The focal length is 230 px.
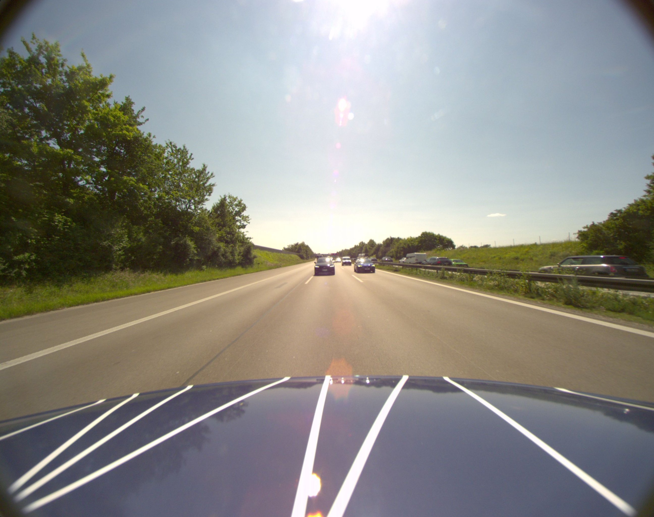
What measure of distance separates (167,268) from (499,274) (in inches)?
957

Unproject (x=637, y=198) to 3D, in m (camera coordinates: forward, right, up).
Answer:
(22.94, 30.92, 6.27)

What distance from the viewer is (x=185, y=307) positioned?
8.57 meters

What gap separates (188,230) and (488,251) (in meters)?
52.8

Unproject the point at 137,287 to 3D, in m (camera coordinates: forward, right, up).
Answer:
(14.88, -12.33, -1.69)

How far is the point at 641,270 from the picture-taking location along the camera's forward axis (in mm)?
8581

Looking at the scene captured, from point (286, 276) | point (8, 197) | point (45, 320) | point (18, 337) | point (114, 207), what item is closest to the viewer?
point (18, 337)

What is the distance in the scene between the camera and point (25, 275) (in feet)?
34.1

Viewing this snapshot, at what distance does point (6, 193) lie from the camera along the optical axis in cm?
1018

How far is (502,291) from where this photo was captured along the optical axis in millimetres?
9752

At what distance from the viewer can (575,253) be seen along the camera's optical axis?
29.7m

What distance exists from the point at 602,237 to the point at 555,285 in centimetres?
2935

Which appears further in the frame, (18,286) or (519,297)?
(18,286)

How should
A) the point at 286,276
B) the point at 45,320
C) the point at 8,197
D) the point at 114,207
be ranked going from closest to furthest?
the point at 45,320, the point at 8,197, the point at 114,207, the point at 286,276

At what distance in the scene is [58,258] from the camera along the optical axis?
1197 cm

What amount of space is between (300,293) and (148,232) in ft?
53.9

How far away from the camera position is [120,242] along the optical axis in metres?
15.5

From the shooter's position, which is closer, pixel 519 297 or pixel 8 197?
pixel 519 297

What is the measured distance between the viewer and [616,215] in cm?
2466

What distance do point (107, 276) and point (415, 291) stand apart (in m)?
18.1

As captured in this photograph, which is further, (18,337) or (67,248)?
(67,248)

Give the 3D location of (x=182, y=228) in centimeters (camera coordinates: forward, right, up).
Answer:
(2244, -1421, 316)

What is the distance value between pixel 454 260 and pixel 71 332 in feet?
83.4
